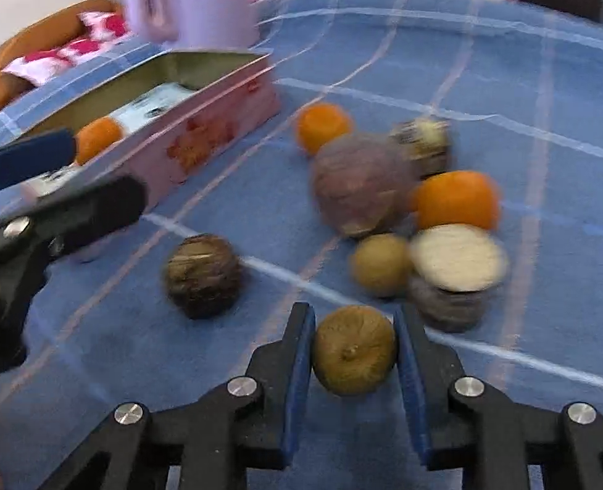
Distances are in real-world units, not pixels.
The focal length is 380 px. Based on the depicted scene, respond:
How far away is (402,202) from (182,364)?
111 mm

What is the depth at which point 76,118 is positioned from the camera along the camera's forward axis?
11.17 inches

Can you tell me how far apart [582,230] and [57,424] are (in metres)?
0.269

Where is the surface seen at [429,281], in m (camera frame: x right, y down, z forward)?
(0.044, 0.013, 0.125)

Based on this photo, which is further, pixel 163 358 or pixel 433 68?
pixel 433 68

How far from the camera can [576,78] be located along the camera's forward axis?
0.272 meters

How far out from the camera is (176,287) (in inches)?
5.87

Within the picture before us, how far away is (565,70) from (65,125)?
476mm

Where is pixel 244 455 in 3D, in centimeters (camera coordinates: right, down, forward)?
(-1.2, 4.2, 6.7)

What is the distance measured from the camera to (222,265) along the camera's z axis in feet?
0.500

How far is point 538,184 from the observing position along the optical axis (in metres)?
0.189

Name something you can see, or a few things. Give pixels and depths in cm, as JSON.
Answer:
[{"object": "big purple fruit", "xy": [362, 185], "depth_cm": 14.7}, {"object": "small brown fruit", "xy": [382, 263], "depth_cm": 14.1}, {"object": "cut fruit", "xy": [458, 269], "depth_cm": 12.4}, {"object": "dark fruit", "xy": [203, 276], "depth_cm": 14.8}, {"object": "small yellow-brown fruit", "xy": [354, 350], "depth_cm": 10.2}]

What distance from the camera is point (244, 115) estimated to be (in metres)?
0.260

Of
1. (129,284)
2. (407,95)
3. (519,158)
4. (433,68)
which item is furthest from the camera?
(433,68)

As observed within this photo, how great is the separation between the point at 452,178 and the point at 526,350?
81mm

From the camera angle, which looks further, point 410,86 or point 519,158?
point 410,86

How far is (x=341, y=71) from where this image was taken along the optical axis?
33.7 cm

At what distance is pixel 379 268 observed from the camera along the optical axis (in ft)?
0.462
